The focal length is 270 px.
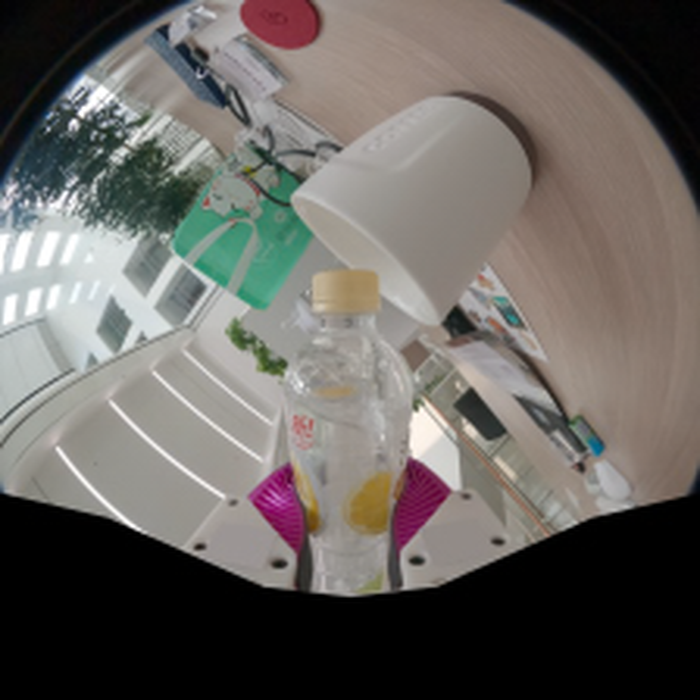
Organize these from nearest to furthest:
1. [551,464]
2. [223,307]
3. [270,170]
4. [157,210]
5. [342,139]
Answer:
[342,139]
[270,170]
[551,464]
[157,210]
[223,307]

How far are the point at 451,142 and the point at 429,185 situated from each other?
27 mm

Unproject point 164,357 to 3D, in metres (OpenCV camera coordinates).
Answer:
(-4.902, 0.235, 5.970)

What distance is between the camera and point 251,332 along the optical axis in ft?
9.505

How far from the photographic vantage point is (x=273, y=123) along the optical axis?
0.245 m

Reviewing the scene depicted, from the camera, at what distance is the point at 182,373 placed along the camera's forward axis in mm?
6547

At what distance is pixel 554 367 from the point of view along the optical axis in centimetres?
26.8

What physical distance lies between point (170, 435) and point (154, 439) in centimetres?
46.5

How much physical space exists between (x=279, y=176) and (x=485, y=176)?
433 millimetres

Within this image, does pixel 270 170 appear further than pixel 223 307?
No

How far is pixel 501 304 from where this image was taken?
0.279 m

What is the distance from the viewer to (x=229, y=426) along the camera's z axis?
669.2 centimetres

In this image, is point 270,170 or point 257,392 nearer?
point 270,170

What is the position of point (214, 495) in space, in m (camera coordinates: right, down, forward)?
(-2.826, 3.035, 4.537)

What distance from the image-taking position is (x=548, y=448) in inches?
24.37

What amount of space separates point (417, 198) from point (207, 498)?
602.5 centimetres

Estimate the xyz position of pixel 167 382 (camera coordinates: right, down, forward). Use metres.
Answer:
(-4.623, 0.856, 5.730)

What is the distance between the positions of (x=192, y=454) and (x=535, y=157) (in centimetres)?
644.6

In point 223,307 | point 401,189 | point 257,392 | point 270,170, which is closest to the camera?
point 401,189

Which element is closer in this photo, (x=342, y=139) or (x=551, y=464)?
(x=342, y=139)

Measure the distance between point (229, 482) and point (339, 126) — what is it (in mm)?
6529

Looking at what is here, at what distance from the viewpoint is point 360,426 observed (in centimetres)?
10.5

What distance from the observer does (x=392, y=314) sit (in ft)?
3.192
